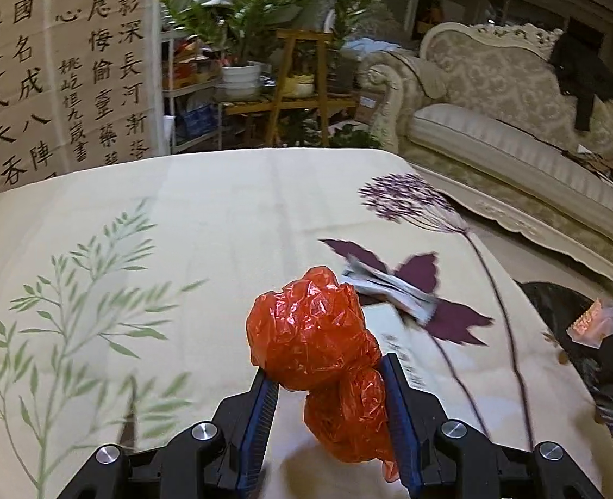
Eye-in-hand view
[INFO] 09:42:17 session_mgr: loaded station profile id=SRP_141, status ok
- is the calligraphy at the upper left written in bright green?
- no, the writing is black
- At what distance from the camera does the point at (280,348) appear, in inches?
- The point at (280,348) sits about 3.8 inches away.
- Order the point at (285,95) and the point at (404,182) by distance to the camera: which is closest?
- The point at (404,182).
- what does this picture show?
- A two-fingered gripper is at a crumpled plastic bundle over a plant-patterned table, with a calligraphy sheet, potted plants and an ornate sofa behind.
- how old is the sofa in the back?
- can't tell from a photo
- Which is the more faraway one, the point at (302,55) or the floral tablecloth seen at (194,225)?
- The point at (302,55), I'd say.
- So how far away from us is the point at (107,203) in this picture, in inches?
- It's 12.3 inches away.
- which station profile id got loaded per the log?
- The loaded station profile id is SRP_141.
